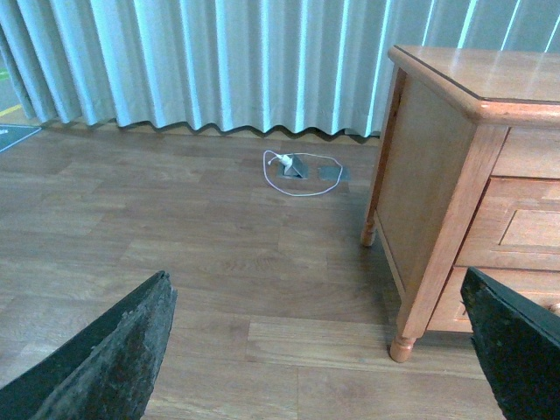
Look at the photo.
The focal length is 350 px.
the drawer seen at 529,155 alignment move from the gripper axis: 0.290 meters to the right, then 0.078 meters down
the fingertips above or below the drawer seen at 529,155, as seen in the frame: below
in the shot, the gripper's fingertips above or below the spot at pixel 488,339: above
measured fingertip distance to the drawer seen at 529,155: 0.436 meters
